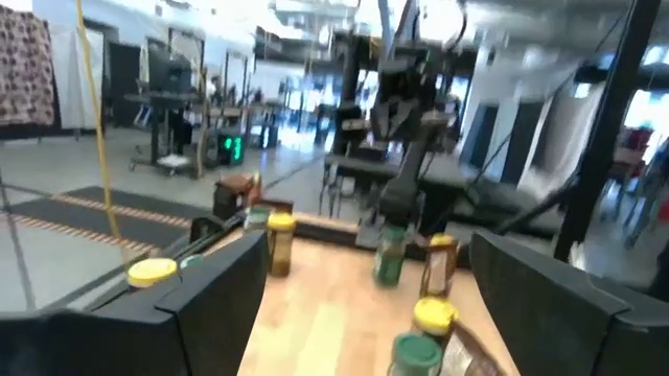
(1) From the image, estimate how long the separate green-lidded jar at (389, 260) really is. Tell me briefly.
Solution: Approximately 0.111m.
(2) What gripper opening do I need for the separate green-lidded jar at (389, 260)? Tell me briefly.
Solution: Probably around 0.049m.
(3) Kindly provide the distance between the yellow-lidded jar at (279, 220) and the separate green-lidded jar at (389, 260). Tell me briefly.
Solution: Best guess: 0.208m.
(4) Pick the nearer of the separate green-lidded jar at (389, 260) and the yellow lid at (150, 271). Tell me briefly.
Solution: It looks like the yellow lid is nearer.
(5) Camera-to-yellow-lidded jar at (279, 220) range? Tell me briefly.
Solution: 0.588m, roughly.
